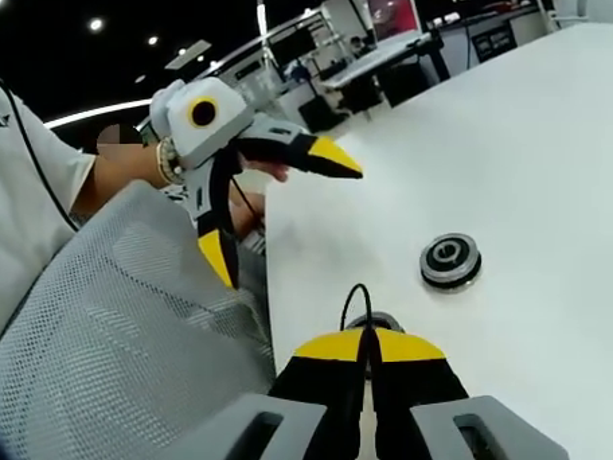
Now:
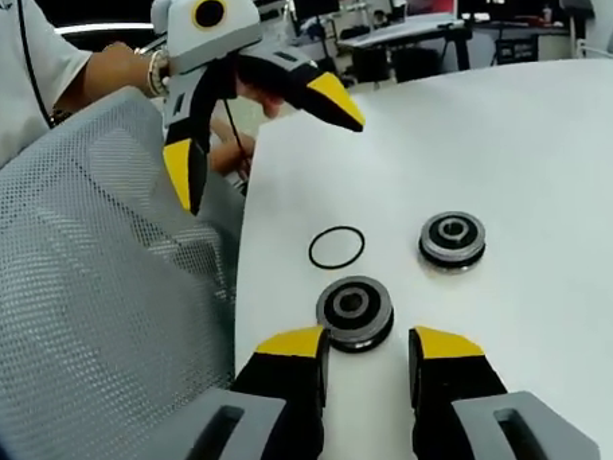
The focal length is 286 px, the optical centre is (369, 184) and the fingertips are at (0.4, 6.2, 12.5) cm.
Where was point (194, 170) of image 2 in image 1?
[227, 255]
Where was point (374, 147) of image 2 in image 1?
[374, 184]
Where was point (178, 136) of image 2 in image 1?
[207, 228]
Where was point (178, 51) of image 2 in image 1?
[186, 151]
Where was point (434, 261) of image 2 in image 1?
[436, 284]
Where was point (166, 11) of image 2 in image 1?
[165, 117]
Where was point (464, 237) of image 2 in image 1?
[458, 256]
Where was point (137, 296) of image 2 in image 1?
[187, 365]
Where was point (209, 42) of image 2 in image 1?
[210, 137]
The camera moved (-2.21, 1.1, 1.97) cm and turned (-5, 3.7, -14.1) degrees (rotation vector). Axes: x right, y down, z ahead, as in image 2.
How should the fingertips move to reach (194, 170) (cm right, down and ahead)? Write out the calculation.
In image 1: (227, 255)
Lens distortion: too large to triangulate
Depth by eye ≈ 15.2 cm
Right of the camera ≈ -10.8 cm
Down from the camera ≈ -0.9 cm
From the fingertips = (right, down, depth) - fingertips = (-10.8, -0.9, 15.2) - (0.4, 6.2, 12.5) = (-11.2, -7.1, 2.7) cm
Between the fingers? no
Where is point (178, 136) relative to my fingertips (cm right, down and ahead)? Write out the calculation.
In image 1: (207, 228)
Lens distortion: too large to triangulate
Depth by eye ≈ 15.4 cm
Right of the camera ≈ -12.5 cm
Down from the camera ≈ -3.1 cm
From the fingertips = (right, down, depth) - fingertips = (-12.5, -3.1, 15.4) - (0.4, 6.2, 12.5) = (-12.9, -9.3, 2.9) cm
Between the fingers? no
